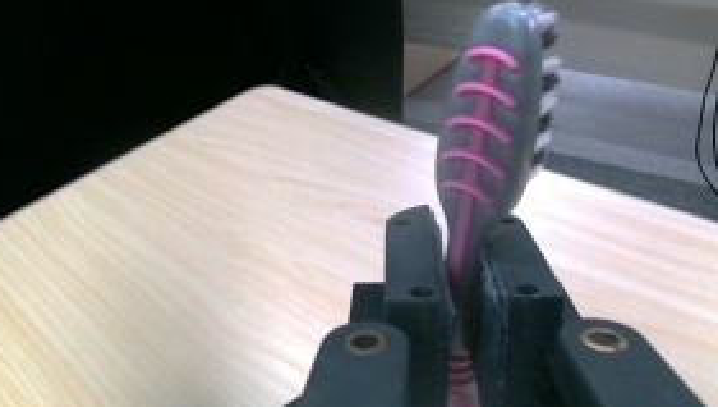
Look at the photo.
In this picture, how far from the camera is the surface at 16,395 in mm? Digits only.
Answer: 317
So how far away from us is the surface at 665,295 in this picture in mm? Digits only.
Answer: 297
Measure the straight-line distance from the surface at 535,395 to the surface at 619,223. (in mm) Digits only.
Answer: 308
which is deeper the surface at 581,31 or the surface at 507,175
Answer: surface at 581,31
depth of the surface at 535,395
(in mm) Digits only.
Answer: 79
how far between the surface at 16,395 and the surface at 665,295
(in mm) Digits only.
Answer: 366
